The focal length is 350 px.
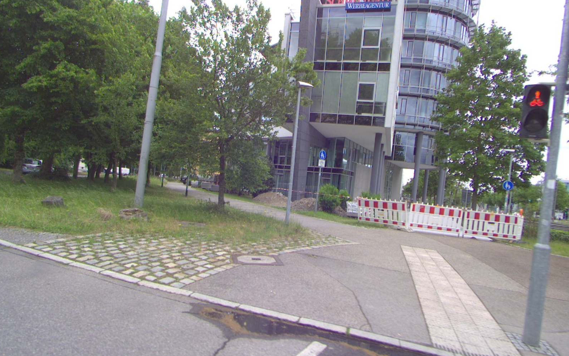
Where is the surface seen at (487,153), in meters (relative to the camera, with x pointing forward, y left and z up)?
(21.53, -12.24, 1.44)

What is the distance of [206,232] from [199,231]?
0.28 meters

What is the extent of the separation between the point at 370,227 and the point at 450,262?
5.54 meters

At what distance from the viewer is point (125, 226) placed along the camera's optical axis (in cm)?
737

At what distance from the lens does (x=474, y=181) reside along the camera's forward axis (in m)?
21.4

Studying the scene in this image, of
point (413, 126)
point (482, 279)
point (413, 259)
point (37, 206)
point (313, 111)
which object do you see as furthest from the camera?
point (413, 126)

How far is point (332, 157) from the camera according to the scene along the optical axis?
3340 centimetres

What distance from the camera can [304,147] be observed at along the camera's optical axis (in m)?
26.4

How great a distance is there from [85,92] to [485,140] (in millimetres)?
20895

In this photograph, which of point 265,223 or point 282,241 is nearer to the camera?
point 282,241

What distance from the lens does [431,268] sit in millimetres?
6874

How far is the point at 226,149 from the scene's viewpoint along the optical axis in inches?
436

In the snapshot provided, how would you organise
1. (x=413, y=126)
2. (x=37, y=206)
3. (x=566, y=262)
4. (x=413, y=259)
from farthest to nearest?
(x=413, y=126), (x=566, y=262), (x=37, y=206), (x=413, y=259)

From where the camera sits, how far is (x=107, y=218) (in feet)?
25.6

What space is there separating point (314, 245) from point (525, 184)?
64.9 ft

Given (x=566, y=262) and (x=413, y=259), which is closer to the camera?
(x=413, y=259)

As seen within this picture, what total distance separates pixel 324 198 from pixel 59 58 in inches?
469

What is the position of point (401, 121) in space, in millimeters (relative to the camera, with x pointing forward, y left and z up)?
(43758, -14453, 6679)

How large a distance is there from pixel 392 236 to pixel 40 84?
456 inches

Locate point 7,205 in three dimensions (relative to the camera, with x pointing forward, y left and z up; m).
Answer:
(8.08, 6.43, -0.62)

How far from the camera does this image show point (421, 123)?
43.5 meters

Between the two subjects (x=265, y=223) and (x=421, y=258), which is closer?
(x=421, y=258)

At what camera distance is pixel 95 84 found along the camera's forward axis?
38.7ft
